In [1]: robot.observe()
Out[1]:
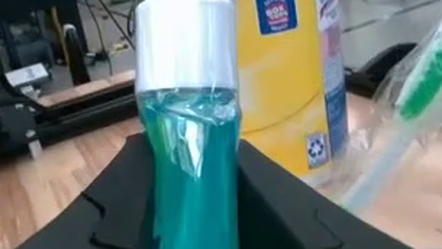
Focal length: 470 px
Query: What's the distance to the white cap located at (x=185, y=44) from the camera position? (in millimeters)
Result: 93 mm.
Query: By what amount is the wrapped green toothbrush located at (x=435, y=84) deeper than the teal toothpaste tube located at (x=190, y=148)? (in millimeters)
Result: 24 mm.
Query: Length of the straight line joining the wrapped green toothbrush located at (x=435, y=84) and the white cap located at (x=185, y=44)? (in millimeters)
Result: 59 mm.
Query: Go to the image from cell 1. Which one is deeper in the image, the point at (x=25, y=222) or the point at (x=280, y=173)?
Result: The point at (x=25, y=222).
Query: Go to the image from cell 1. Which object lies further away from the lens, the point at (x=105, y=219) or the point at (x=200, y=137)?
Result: The point at (x=200, y=137).
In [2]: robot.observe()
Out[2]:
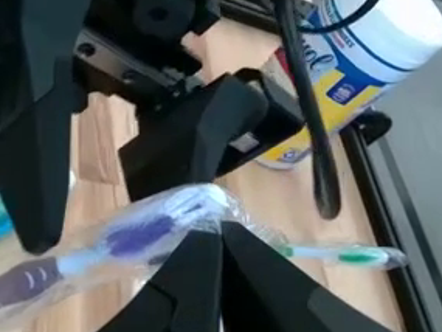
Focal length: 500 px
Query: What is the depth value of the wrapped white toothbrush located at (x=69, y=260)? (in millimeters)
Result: 122 mm.
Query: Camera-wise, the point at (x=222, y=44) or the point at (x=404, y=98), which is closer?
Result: The point at (x=222, y=44).
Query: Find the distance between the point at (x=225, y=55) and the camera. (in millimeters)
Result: 639 mm.
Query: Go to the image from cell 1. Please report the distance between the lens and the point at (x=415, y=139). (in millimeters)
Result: 127 mm.
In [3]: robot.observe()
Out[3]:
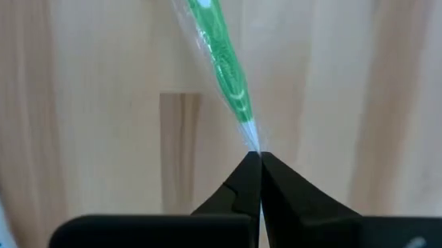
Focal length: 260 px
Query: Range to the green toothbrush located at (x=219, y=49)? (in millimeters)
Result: 144 mm.
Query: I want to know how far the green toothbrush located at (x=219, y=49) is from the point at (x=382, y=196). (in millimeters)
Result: 162 mm.
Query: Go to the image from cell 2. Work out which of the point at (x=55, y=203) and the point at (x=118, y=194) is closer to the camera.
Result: The point at (x=55, y=203).
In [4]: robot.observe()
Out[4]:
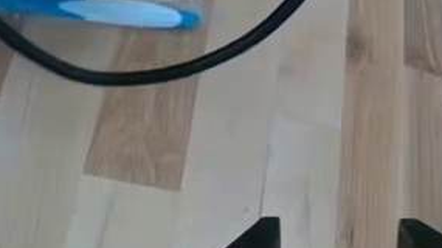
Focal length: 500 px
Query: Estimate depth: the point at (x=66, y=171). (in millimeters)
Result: 246 mm.
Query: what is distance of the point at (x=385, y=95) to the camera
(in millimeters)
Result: 313 mm.
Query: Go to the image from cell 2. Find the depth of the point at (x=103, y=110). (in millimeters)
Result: 484 mm.
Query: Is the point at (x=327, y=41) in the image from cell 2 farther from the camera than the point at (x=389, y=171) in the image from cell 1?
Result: Yes.
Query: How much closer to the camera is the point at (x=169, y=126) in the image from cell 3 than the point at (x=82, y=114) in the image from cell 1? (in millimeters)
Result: 355 mm.
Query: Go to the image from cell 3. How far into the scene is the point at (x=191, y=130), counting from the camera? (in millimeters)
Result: 155 mm.
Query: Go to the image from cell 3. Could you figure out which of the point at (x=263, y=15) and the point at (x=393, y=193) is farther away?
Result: The point at (x=393, y=193).
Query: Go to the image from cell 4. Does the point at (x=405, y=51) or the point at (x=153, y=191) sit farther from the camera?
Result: The point at (x=405, y=51).
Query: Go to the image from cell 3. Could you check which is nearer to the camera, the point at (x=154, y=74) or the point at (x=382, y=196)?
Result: The point at (x=154, y=74).
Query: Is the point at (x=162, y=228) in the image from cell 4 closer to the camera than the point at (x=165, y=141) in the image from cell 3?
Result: No.
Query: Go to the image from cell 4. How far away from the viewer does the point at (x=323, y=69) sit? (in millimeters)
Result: 307 mm.
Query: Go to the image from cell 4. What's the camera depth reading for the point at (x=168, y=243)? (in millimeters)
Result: 245 mm.
